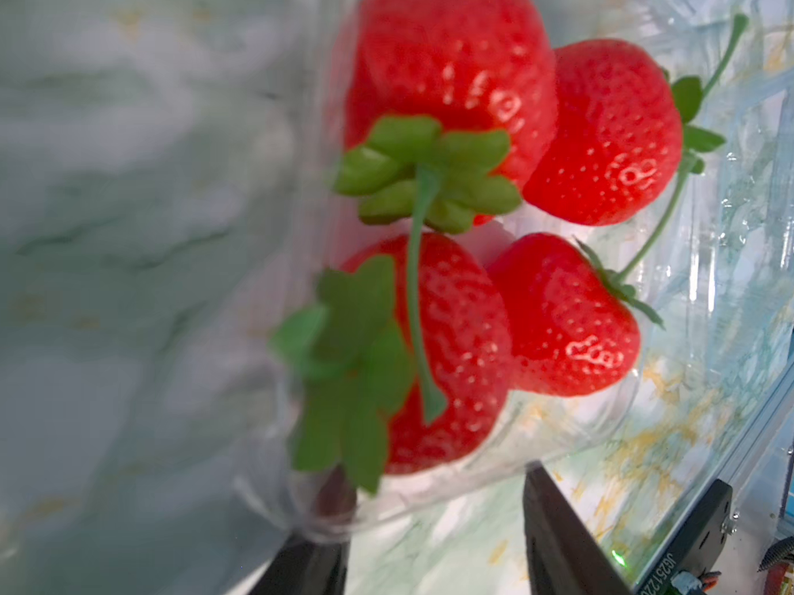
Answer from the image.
Query: Up-down offset from the TCP line to the strawberry at (576,330), per the wrist camera, in cm?
Result: Moving 3.6 centimetres up aligns it.
Query: How far should you strafe to line up with the strawberry at (576,330), in cm?
Result: About 3.4 centimetres right.
Query: How far in the gripper's pointing direction does the strawberry at (576,330) lie beyond the fingertips, in cm?
Result: Approx. 1.1 centimetres.
